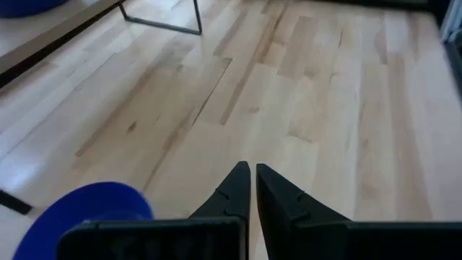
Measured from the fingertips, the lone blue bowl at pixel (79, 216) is 22.4 cm away.
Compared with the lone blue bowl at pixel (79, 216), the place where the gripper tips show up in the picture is higher.
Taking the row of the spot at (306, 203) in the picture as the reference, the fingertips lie above it.
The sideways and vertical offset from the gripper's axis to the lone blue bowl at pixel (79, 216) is 17.0 cm left and 10.8 cm down.
